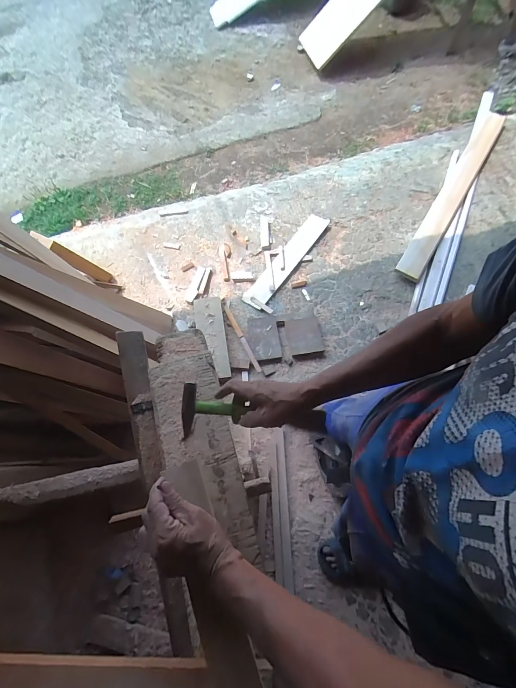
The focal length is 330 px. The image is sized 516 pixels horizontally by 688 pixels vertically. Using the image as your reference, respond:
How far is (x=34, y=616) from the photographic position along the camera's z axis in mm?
982

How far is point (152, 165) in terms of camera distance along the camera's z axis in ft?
6.596

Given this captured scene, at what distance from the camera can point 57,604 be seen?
3.407 ft

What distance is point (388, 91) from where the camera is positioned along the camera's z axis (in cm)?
221.0

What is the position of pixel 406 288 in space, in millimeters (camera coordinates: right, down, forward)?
(681, -257, 1537)

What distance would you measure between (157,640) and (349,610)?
61.6 cm

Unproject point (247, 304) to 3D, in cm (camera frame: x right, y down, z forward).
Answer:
(-4.9, -18.1, 152.1)

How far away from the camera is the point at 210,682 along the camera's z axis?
0.477 metres

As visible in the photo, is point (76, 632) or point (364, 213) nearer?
point (76, 632)

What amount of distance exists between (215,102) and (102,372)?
6.925 ft

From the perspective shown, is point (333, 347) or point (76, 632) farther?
point (333, 347)

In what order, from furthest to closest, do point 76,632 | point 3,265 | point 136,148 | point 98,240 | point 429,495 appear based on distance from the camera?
point 136,148 → point 98,240 → point 76,632 → point 3,265 → point 429,495

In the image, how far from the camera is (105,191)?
1923 millimetres

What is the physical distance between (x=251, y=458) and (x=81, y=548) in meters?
0.660

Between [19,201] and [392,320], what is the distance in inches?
83.80

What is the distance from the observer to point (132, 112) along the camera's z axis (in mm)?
2223

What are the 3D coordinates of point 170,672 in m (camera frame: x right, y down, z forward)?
(-0.128, 0.477, 0.485)

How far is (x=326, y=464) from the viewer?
1.200 m

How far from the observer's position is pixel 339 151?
2009mm

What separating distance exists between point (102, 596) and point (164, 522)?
38.18 inches

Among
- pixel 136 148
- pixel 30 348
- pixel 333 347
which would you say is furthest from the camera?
pixel 136 148

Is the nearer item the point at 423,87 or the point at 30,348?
the point at 30,348

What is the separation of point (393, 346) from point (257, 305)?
3.547ft
